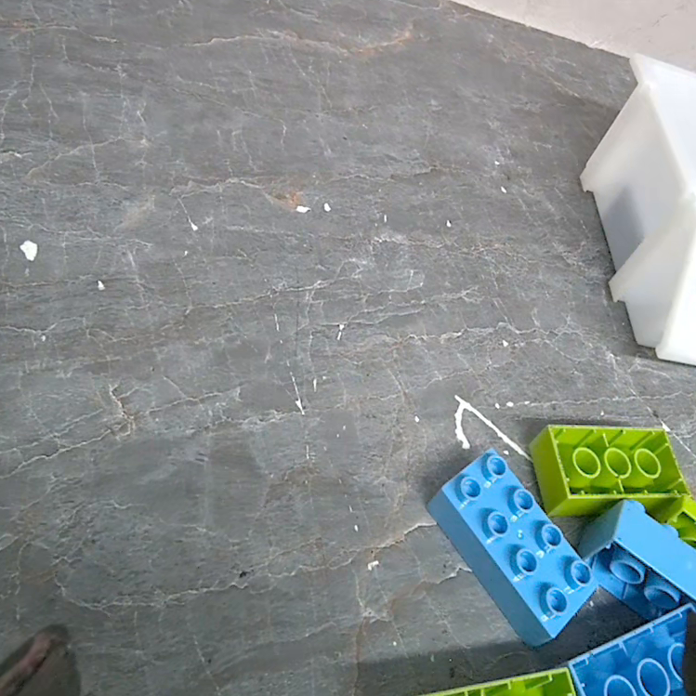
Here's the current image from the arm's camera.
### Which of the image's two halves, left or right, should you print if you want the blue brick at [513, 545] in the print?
Right.

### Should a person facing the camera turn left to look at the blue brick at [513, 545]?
Yes.

